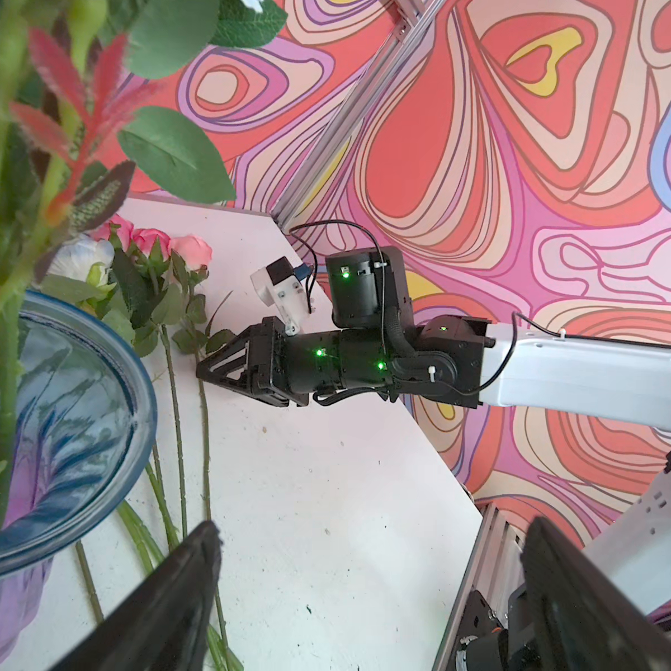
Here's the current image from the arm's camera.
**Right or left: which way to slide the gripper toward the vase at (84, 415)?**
left

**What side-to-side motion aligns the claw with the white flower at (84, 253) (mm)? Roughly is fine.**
279 millimetres to the left

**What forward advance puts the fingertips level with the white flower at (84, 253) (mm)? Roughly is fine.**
306 millimetres

